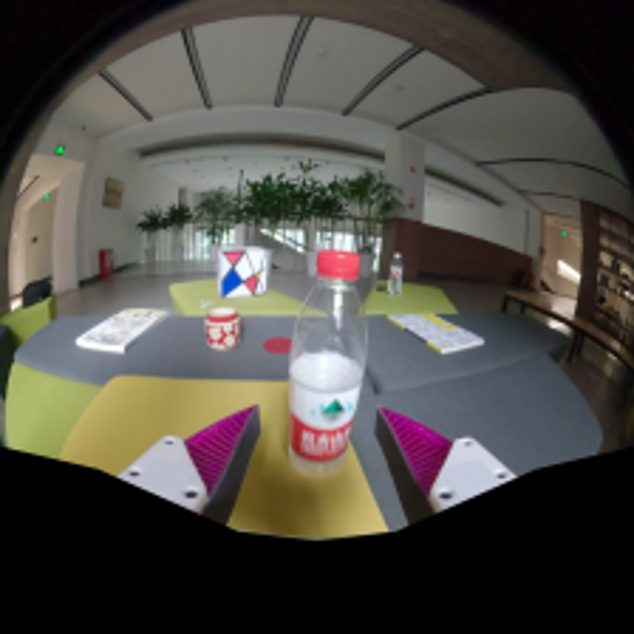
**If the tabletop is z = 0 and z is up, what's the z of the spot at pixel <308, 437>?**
It's 11.0 cm up.

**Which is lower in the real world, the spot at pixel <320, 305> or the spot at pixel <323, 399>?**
It's the spot at pixel <323, 399>.

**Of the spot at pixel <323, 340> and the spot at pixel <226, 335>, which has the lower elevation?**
It's the spot at pixel <226, 335>.

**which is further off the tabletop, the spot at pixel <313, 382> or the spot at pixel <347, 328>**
The spot at pixel <347, 328> is higher.

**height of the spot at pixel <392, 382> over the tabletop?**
It's 0.0 cm up.

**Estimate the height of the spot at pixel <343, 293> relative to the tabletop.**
Its height is 23.7 cm.

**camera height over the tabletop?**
It's 27.6 cm up.

